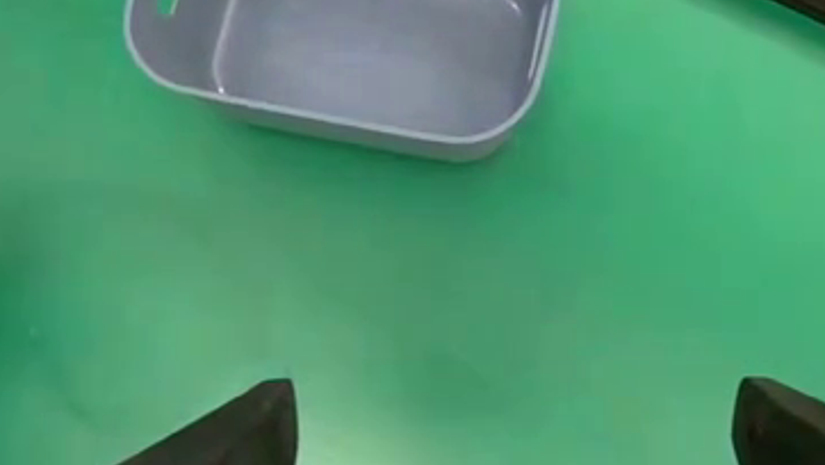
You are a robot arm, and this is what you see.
lateral offset of the grey bin seen at x=342, y=12 from the gripper fingers?

left by 6.6 centimeters

In the tool frame, what's the up-or-down component of the offset to the grey bin seen at x=342, y=12 from the tool axis?

up by 5.7 centimeters

Camera-to-grey bin seen at x=342, y=12 range?

approximately 33.0 centimeters

